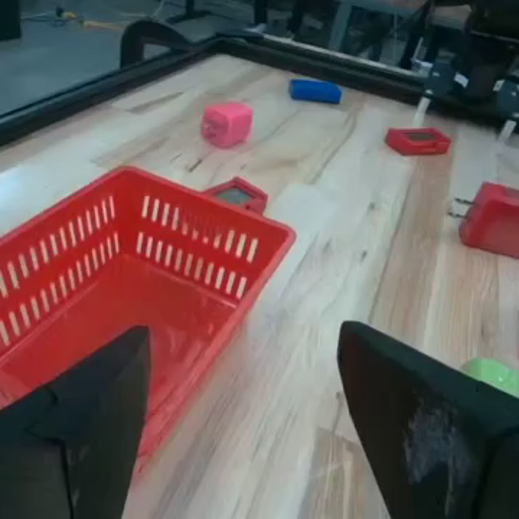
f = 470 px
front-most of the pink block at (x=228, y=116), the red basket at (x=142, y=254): The red basket.
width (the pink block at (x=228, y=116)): 5.0 centimetres.
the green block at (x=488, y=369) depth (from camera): 22.8 centimetres.
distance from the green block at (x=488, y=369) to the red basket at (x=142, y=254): 20.0 centimetres.
